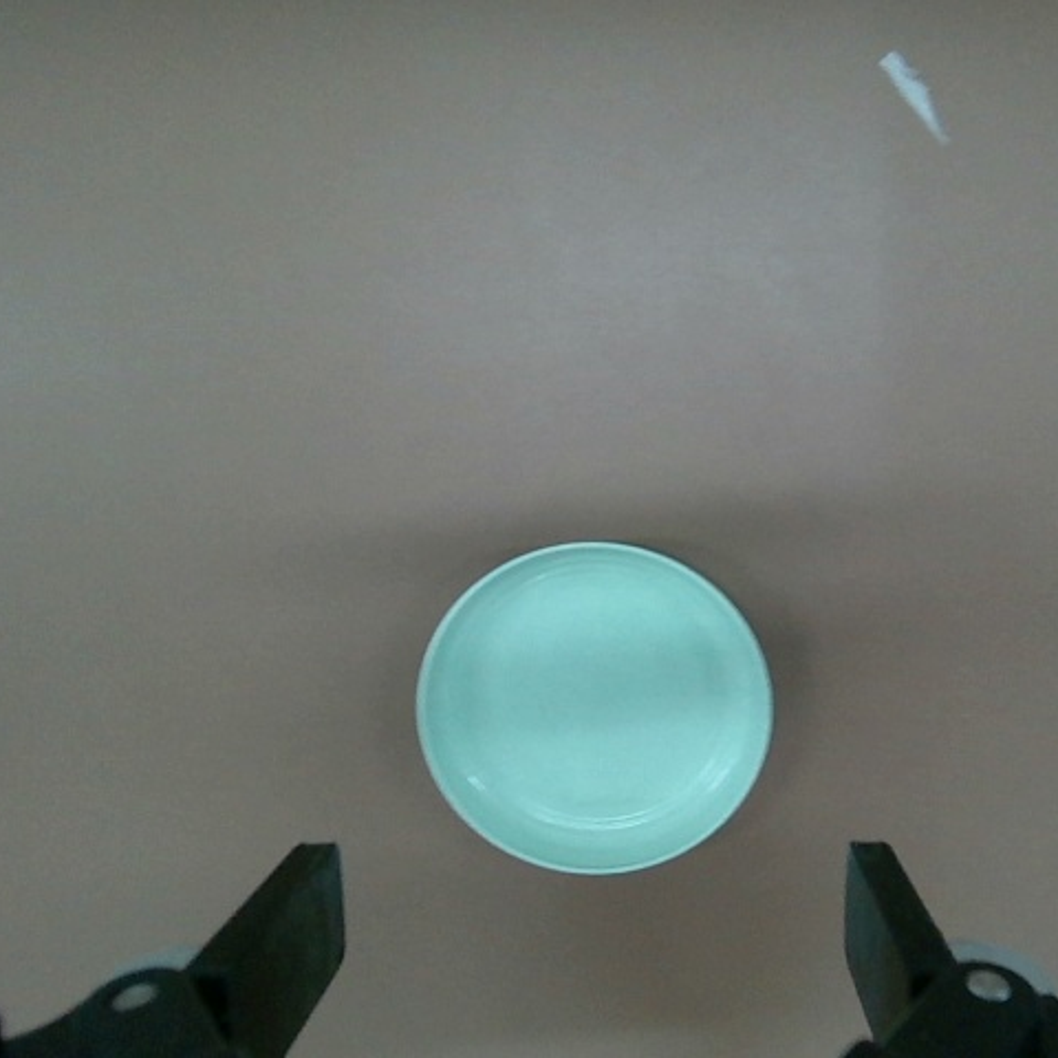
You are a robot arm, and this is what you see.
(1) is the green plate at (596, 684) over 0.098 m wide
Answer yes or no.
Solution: yes
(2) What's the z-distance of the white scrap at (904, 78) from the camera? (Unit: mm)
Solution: 445 mm from the camera.
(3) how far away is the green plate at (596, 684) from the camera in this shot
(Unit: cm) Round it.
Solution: Close to 50 cm.
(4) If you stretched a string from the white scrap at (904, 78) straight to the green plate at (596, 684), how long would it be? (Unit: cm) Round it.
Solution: Close to 37 cm.
